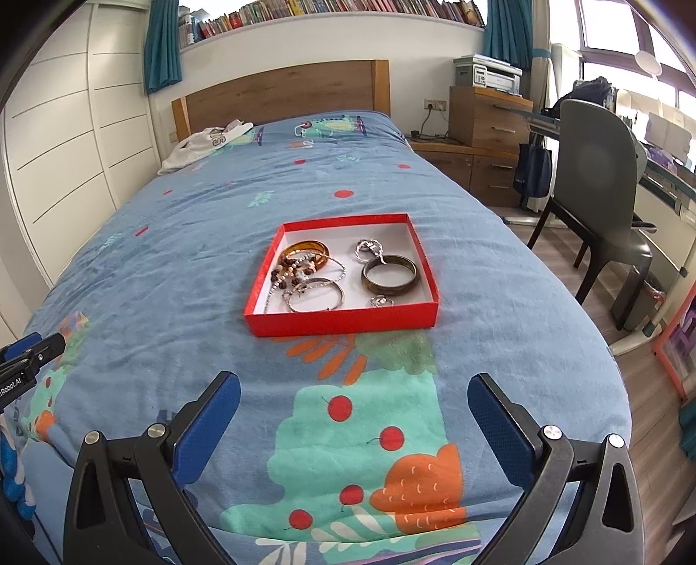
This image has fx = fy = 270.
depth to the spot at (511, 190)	1.57m
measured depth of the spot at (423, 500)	0.15m
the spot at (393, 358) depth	0.26m
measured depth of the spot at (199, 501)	0.16m
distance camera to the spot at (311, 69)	1.27m
